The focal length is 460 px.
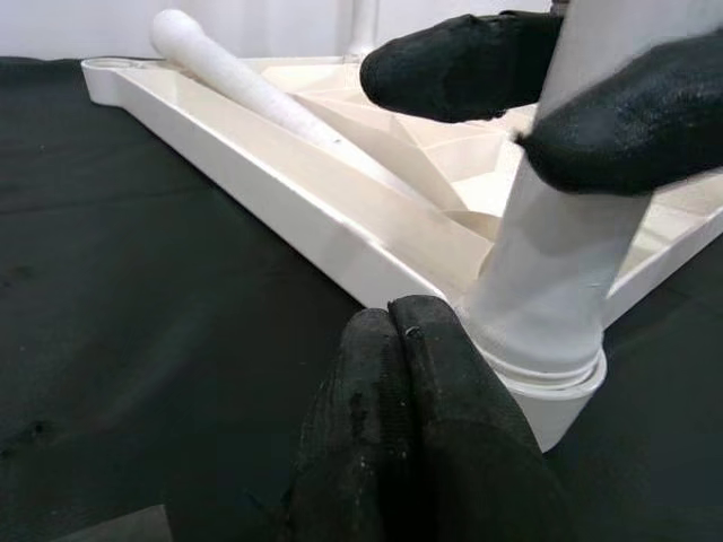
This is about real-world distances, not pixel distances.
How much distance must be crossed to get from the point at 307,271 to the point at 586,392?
13.4 cm

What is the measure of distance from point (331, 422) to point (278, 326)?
0.458ft

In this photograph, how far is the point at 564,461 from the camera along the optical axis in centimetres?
15.7

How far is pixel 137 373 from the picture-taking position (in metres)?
0.171

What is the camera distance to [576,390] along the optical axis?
13.0 centimetres

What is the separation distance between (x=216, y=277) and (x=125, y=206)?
94 millimetres

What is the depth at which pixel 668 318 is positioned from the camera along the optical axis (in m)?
0.230

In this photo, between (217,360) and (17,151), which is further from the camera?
(17,151)

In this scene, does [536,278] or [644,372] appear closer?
[536,278]

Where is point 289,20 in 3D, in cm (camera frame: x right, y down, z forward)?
(-10.5, -35.0, 65.2)

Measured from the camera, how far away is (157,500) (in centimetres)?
14.1

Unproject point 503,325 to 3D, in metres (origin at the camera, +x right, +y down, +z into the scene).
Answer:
(0.039, 0.016, 0.132)

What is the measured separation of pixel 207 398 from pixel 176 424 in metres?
0.014

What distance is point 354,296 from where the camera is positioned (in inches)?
7.87

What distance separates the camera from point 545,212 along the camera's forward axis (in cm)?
11.4

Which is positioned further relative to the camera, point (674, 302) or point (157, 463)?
point (674, 302)

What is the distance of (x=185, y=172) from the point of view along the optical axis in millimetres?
309
